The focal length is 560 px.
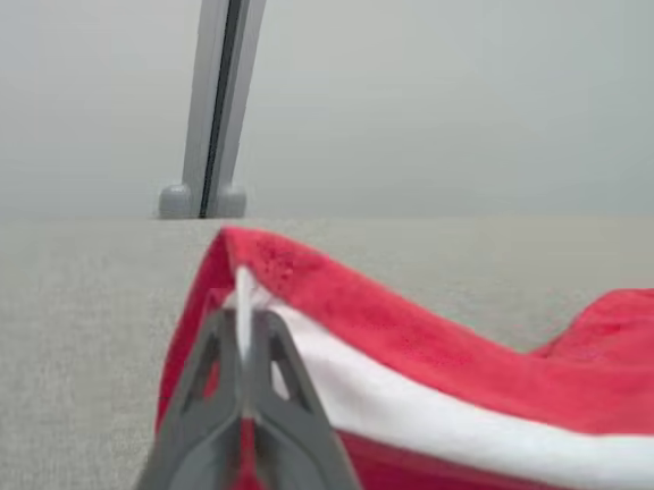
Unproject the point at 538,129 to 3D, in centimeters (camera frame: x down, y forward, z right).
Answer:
(-17.1, 89.3, 31.6)

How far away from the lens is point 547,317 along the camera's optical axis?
1.200 feet

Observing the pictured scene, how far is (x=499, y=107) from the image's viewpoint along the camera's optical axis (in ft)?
2.758

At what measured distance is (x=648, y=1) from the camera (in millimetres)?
841

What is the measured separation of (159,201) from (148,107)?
125 millimetres

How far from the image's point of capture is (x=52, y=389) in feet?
0.719

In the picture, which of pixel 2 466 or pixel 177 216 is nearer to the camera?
pixel 2 466

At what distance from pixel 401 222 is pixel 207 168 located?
1.142ft

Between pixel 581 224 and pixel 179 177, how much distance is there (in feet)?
1.485

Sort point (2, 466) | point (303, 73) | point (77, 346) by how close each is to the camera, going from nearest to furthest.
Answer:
point (2, 466)
point (77, 346)
point (303, 73)

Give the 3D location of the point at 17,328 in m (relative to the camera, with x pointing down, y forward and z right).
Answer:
(0.039, 0.248, -0.146)

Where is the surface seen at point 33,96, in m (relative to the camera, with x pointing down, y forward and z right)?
(-0.159, 0.572, -0.311)

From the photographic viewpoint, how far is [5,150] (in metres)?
0.587

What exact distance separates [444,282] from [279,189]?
43.1 centimetres

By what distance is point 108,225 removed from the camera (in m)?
0.360

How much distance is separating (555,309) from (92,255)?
295 millimetres

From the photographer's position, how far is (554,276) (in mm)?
426

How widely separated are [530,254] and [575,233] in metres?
0.103

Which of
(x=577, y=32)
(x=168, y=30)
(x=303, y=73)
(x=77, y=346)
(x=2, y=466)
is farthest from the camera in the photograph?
(x=577, y=32)

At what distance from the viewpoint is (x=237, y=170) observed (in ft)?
2.389

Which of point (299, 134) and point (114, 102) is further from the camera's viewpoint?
point (299, 134)

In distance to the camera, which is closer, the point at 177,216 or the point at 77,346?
the point at 77,346

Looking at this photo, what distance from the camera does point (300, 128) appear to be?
0.733 m
